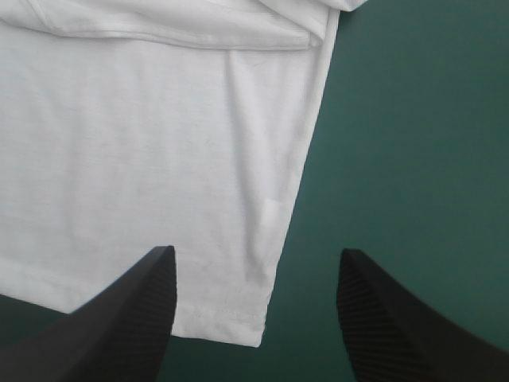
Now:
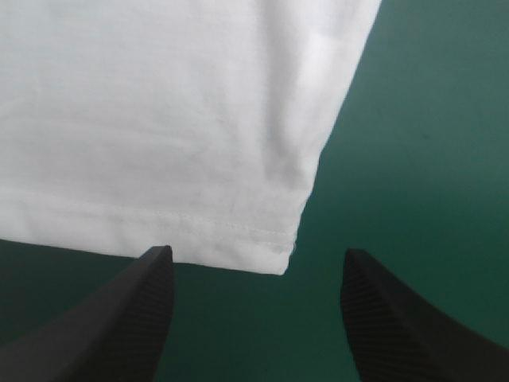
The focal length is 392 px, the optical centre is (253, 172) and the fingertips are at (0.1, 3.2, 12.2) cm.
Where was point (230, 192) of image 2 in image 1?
[225, 290]
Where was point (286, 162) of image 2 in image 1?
[257, 270]
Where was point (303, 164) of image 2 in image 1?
[267, 270]
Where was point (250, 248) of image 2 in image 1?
[237, 327]
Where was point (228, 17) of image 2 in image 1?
[223, 192]
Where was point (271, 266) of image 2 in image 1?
[250, 340]
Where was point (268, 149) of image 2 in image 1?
[247, 262]
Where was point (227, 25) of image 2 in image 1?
[222, 196]
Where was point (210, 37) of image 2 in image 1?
[214, 202]
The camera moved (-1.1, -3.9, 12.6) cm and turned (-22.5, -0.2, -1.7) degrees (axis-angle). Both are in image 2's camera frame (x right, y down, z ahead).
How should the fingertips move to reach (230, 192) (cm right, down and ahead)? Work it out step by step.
Match in image 1: (225, 290)
Lens distortion: small
With the camera's turn undone = (225, 290) rotated by (22.5, 0.2, 1.7) degrees = (226, 132)
Shift in y = 132 - 192 = -60 px
Pixels from centre = 132 - 172 = -40 px
Depth = (focal length × move down - pixels from centre × move ahead) / shift = (392 × (-3.9) - (-40) × 12.6) / (-60) = (-1528.8 - (-504)) / (-60) = -1024.8 / (-60) = 17.1 cm
Right of the camera = (x - centre x) × depth / focal length = (230 - 253) × 17.1 / 392 = -1.0 cm
Down from the camera = (y - centre y) × depth / focal length = (192 - 172) × 17.1 / 392 = 0.9 cm
From the fingertips = (right, down, depth) - fingertips = (-1.0, 0.9, 17.1) - (0.1, 3.2, 12.2) = (-1.1, -2.3, 4.9) cm
Would closing now pinch that exact spot? no
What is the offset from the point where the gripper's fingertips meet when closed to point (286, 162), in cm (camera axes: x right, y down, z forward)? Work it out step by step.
Match in image 1: (257, 270)
Lens distortion: small
With the camera's turn undone = (257, 270) rotated by (22.5, 0.2, 1.7) degrees = (258, 114)
Shift in y = 114 - 162 = -48 px
Pixels from centre = 114 - 172 = -58 px
Depth = (focal length × move down - pixels from centre × move ahead) / shift = (392 × (-3.9) - (-58) × 12.6) / (-48) = (-1528.8 - (-730.8)) / (-48) = -798 / (-48) = 16.6 cm
Right of the camera = (x - centre x) × depth / focal length = (286 - 253) × 16.6 / 392 = 1.4 cm
Down from the camera = (y - centre y) × depth / focal length = (162 - 172) × 16.6 / 392 = -0.4 cm
From the fingertips = (right, down, depth) - fingertips = (1.4, -0.4, 16.6) - (0.1, 3.2, 12.2) = (1.3, -3.6, 4.4) cm
Would closing now pinch that exact spot? no
